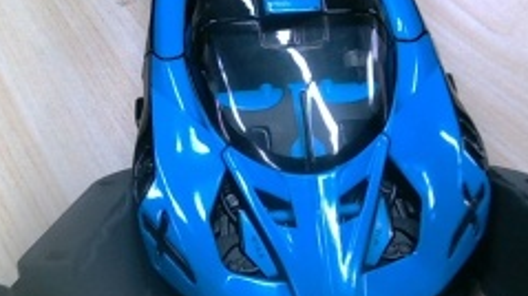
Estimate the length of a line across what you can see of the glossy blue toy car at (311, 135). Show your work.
Physical span ≈ 6.0 cm
Edges: (140, 135), (478, 135)
Span in pixels = 478 - 140 = 338 px
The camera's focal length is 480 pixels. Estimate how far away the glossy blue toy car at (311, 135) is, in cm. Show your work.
Distance = focal length · physical span / span in pixels = 480 · 6.0 / 338 = 8.5 cm
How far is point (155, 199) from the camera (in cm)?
7.7
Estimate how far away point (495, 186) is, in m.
0.081
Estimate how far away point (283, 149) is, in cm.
9.2
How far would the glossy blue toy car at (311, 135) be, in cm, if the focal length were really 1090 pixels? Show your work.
Distance = focal length · physical span / span in pixels = 1090 · 6.0 / 338 = 19.3 cm
